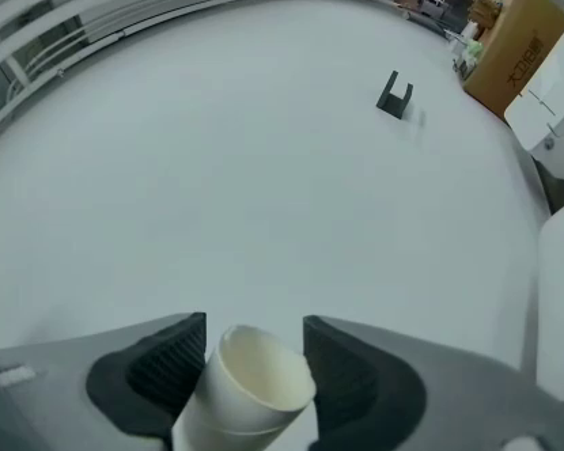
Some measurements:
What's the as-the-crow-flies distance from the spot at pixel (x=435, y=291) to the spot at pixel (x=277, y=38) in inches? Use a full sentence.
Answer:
The straight-line distance between the spot at pixel (x=435, y=291) and the spot at pixel (x=277, y=38) is 42.2 inches.
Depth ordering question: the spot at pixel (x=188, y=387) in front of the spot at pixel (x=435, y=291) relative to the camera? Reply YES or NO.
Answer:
YES
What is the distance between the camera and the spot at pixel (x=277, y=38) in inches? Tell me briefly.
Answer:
The spot at pixel (x=277, y=38) sits 28.6 inches from the camera.
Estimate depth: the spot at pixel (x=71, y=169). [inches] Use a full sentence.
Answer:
The camera sees the spot at pixel (x=71, y=169) at a depth of 13.0 inches.
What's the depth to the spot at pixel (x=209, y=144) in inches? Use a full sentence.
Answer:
The range from the camera to the spot at pixel (x=209, y=144) is 16.3 inches.
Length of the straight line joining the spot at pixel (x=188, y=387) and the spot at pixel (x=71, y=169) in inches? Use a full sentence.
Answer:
Taking depth into account, the spot at pixel (x=188, y=387) and the spot at pixel (x=71, y=169) are 22.1 inches apart.
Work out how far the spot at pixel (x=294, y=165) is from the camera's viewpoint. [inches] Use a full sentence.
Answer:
The depth at the spot at pixel (x=294, y=165) is 16.8 inches.
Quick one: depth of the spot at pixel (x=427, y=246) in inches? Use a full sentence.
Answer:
The picture puts the spot at pixel (x=427, y=246) at a depth of 15.7 inches.
